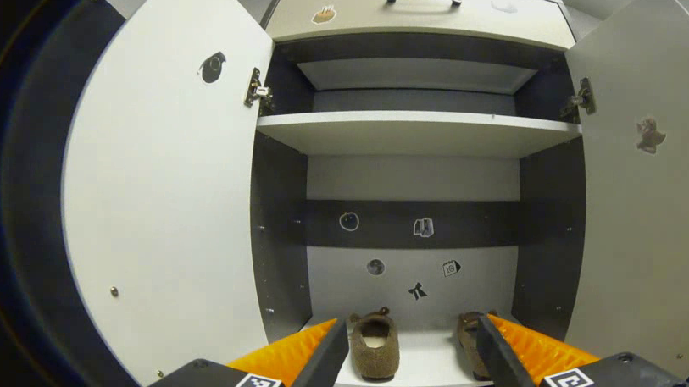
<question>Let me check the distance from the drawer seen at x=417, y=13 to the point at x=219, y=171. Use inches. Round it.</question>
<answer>15</answer>
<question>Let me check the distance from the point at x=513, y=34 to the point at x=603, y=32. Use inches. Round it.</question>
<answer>6</answer>
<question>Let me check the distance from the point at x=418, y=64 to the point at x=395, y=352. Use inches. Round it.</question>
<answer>23</answer>
